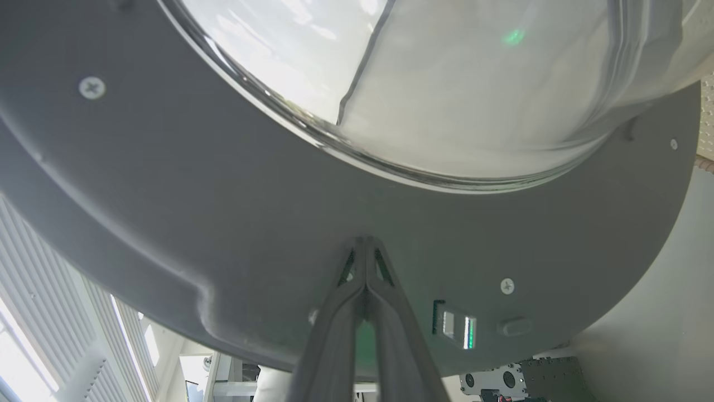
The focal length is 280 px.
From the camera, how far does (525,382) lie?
372 millimetres

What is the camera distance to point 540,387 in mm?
372

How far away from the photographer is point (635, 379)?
33.7 cm

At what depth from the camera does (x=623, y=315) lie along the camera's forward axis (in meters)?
0.373

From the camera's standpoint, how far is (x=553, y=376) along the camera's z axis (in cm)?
38.4

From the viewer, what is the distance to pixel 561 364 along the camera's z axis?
397 mm

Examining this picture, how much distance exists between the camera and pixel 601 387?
369 mm

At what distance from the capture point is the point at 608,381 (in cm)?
36.4
